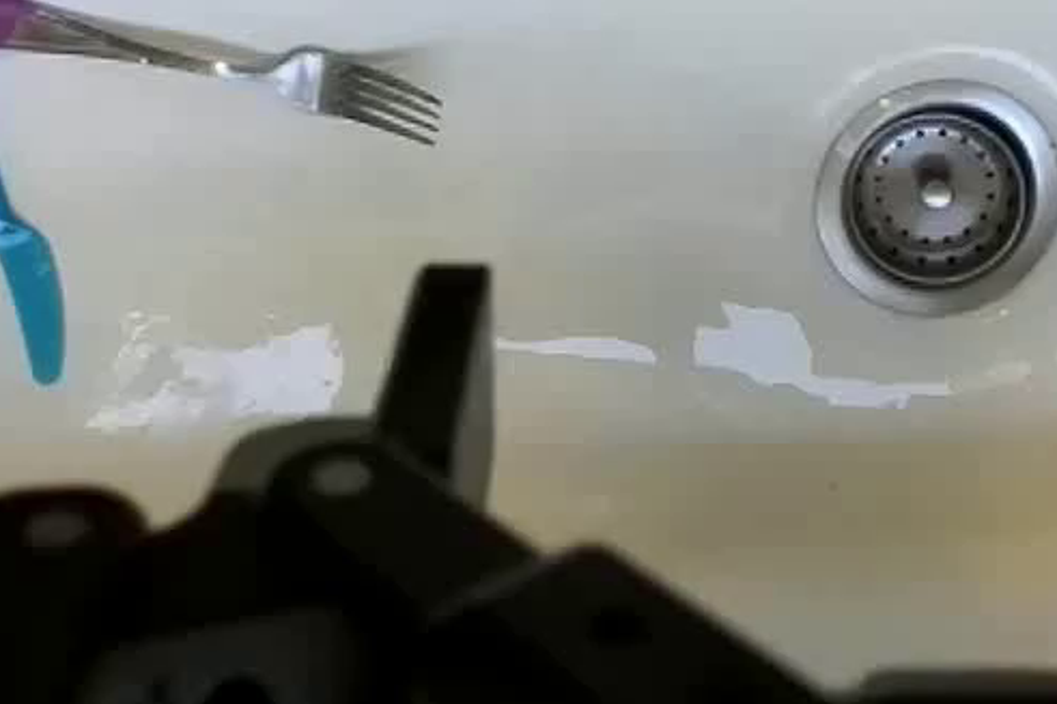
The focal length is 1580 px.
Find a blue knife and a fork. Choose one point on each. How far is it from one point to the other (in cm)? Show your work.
Blue knife: pixel (11, 244), depth: about 70.5 cm
Fork: pixel (317, 78), depth: about 68.8 cm
Gap across the image: about 15.8 cm
Depth gap = 70.5 - 68.8 = 1.7 cm
Distance = sqrt(gap across the image^2 + depth gap^2) = sqrt(15.8^2 + 1.7^2) = 15.9 cm
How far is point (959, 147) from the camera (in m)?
0.708
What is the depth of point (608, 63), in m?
0.690
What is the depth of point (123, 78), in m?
0.687
